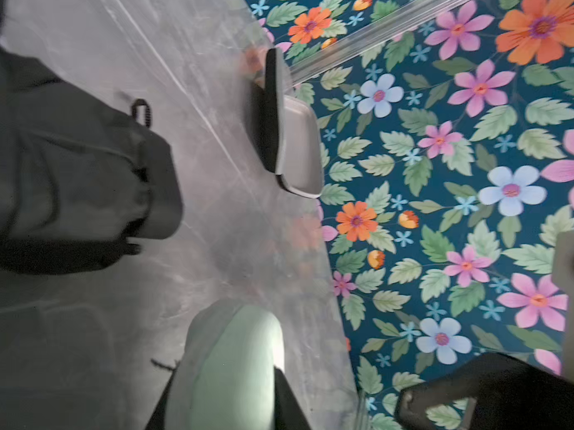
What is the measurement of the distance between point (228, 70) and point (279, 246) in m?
0.22

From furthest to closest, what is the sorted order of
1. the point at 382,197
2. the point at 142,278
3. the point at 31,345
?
the point at 382,197, the point at 142,278, the point at 31,345

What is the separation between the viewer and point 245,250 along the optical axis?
28.5 cm

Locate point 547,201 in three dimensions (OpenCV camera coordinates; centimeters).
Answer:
(45.5, -2.0, 60.5)

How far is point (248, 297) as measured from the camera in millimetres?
268

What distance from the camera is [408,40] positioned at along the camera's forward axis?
0.69m

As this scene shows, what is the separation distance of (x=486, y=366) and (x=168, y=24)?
1.033 ft

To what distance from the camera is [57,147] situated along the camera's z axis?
0.257 ft

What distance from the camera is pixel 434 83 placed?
0.67 m

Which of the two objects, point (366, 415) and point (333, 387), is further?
point (366, 415)

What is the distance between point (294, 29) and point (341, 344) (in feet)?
1.97

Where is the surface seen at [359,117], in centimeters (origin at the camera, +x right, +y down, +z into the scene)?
(16.1, -21.5, 71.3)

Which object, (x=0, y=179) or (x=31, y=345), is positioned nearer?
(x=0, y=179)

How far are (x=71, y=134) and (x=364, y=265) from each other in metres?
0.67

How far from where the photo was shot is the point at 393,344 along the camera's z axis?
26.33 inches

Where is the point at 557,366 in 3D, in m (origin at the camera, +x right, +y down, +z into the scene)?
(0.464, 0.253, 0.588)

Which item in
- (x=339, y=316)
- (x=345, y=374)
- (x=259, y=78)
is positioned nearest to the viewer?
(x=259, y=78)

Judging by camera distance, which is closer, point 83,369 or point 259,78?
point 83,369

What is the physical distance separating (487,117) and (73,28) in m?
0.71

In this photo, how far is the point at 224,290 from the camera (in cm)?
23.1

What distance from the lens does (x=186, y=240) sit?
7.74 inches

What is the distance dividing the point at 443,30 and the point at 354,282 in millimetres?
534

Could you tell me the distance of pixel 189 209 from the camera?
0.683ft
